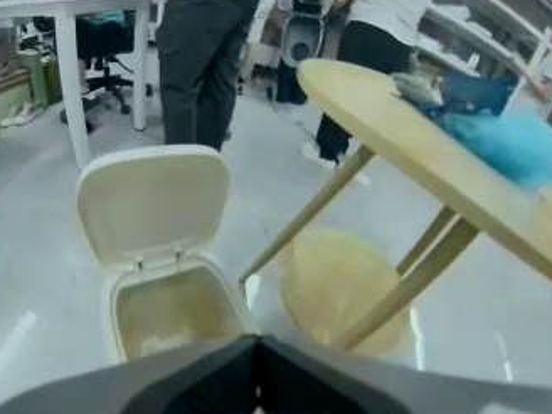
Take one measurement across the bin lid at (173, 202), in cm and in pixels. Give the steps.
Actual span ≈ 18.0 cm
Edges: (80, 214), (225, 196)
Span in the image = √((225 - 80)² + (214 - 196)²) = 146 px
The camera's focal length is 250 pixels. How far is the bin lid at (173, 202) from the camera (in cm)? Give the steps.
Depth = focal length × actual span / span in the image = 250 × 18.0 / 146 = 30.8 cm
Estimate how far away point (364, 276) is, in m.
0.655
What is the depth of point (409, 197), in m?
1.651
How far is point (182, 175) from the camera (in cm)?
27.8
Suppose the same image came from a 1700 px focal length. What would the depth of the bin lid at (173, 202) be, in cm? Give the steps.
Depth = focal length × actual span / span in the image = 1700 × 18.0 / 146 = 209.6 cm
